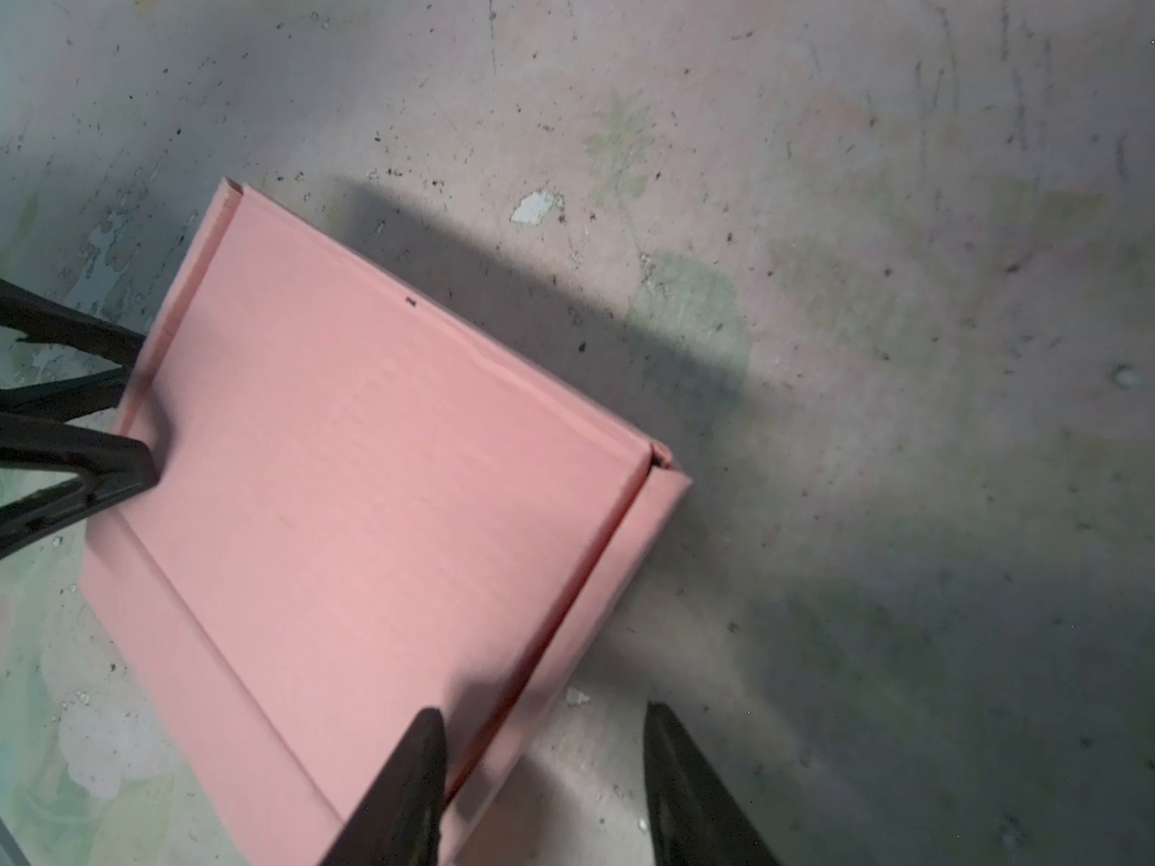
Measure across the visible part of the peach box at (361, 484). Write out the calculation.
Actual size ≈ 12.9 cm
Edges: (189, 761), (464, 322)
Size in the image = √((464 − 189)² + (761 − 322)²) = 518 px
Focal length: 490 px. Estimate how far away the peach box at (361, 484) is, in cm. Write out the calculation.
Distance from the camera = focal length × actual size ÷ size in the image = 490 × 12.9 ÷ 518 = 12.2 cm
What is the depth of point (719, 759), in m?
0.118
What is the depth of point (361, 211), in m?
0.186
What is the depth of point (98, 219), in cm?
25.6
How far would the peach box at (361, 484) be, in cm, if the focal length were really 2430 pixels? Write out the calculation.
Distance from the camera = focal length × actual size ÷ size in the image = 2430 × 12.9 ÷ 518 = 60.5 cm
